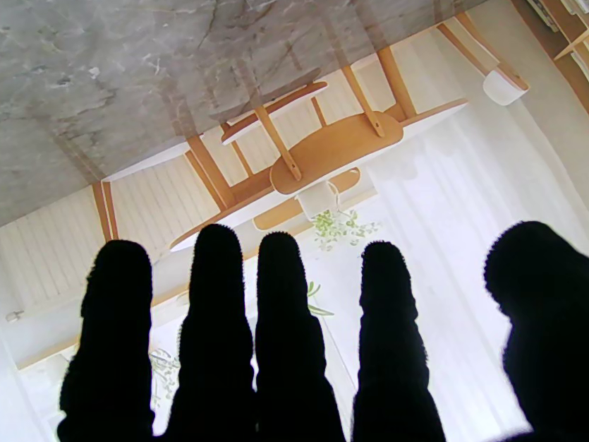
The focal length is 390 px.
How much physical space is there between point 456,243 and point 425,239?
1.47 inches

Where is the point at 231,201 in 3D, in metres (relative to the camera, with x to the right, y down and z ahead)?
(-0.079, -0.025, 0.496)

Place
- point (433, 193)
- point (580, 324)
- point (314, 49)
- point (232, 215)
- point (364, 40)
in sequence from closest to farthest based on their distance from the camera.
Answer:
point (580, 324)
point (314, 49)
point (364, 40)
point (433, 193)
point (232, 215)

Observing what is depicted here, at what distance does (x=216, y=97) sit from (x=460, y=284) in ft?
1.128

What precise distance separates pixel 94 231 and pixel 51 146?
0.671ft

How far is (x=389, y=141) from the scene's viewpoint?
0.475 meters

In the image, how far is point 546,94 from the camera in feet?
1.568

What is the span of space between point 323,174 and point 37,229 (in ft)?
1.206

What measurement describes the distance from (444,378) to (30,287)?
0.511 m

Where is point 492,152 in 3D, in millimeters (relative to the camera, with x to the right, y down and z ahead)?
(247, -85, 470)

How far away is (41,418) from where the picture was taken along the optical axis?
18.31 inches

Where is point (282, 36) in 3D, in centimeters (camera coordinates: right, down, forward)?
(-0.9, -15.3, 31.7)

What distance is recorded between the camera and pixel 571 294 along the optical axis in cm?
6.4

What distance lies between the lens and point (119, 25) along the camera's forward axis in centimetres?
20.7

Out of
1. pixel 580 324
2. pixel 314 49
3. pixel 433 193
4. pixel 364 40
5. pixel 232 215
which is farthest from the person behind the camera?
pixel 232 215

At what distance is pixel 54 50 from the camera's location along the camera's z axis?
0.203 metres

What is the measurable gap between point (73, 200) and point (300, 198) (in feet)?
0.956

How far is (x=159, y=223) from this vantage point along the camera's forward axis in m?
0.504

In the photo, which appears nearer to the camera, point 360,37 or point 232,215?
point 360,37

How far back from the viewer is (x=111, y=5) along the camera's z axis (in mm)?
188

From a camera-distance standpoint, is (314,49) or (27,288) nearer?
(314,49)

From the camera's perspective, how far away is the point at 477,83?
0.487m

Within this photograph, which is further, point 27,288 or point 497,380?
point 27,288
